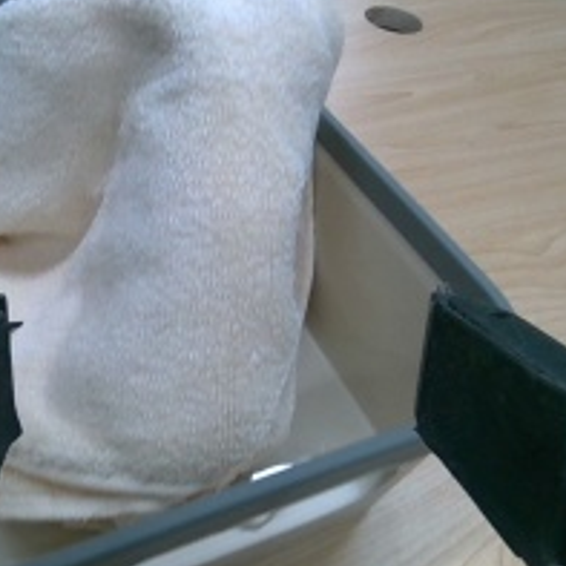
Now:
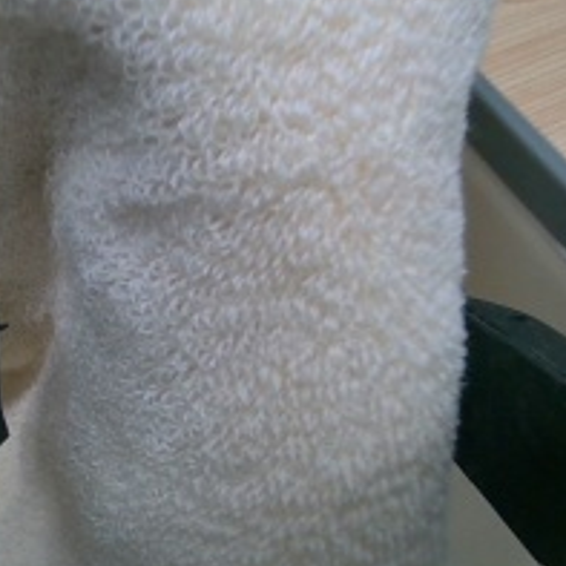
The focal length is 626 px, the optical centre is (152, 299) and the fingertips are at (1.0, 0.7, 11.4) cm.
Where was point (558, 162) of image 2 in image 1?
[393, 182]
